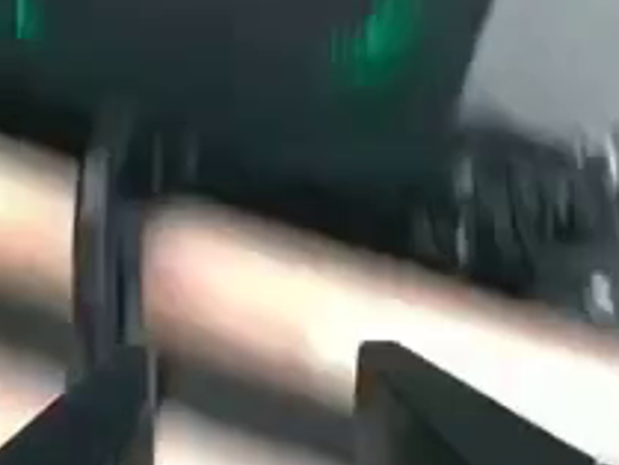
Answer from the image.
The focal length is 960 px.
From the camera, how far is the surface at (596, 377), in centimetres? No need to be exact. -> Around 27 centimetres.
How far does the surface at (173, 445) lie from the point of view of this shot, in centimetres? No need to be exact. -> Around 27 centimetres.
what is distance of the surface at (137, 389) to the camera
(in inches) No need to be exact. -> Around 4 inches.
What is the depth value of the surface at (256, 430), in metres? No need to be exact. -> Around 0.25 metres.
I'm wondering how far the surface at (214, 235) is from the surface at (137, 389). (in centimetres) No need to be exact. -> Around 18 centimetres.
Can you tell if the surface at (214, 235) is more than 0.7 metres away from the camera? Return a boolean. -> False
